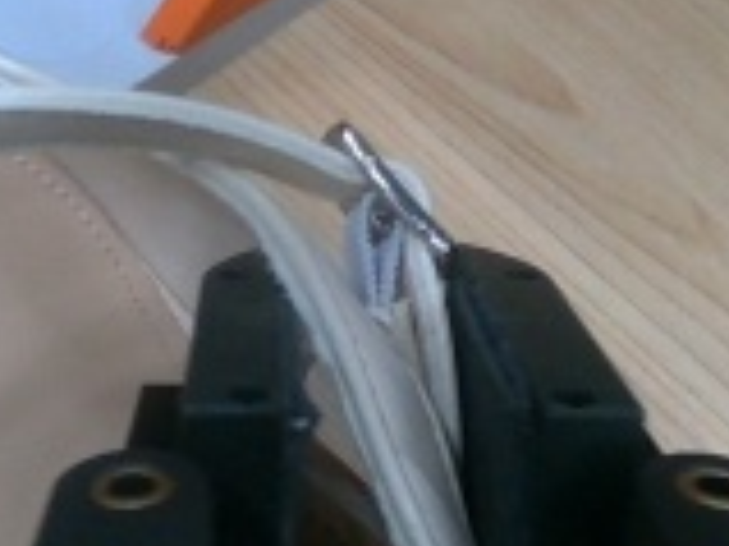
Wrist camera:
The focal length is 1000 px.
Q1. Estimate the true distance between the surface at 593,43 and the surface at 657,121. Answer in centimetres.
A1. Best guess: 2.0 centimetres.

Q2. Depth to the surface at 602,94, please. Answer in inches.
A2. Its depth is about 7.7 inches.

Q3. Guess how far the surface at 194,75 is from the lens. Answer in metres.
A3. 0.170 metres.

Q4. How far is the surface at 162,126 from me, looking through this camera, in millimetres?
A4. Estimated at 112 millimetres.

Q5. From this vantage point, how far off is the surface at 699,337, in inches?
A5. 7.1 inches or so.

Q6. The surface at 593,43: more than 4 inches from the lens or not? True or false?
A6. True.

